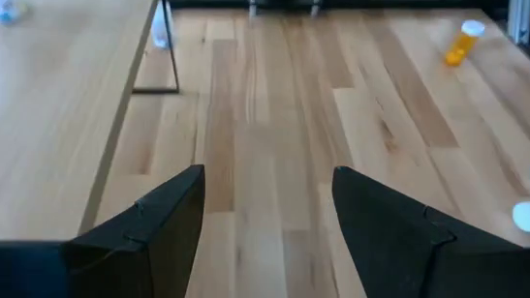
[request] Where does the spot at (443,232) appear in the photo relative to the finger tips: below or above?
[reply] The spot at (443,232) appears below the finger tips in the photo.
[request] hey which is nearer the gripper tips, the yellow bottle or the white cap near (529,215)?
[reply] The white cap, it's closer.
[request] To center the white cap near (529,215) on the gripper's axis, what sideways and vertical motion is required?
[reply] Move the gripper 10.0 inches to the right and 4.8 inches down.
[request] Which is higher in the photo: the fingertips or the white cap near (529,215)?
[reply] In the photo, the fingertips appear higher than the white cap near (529,215).
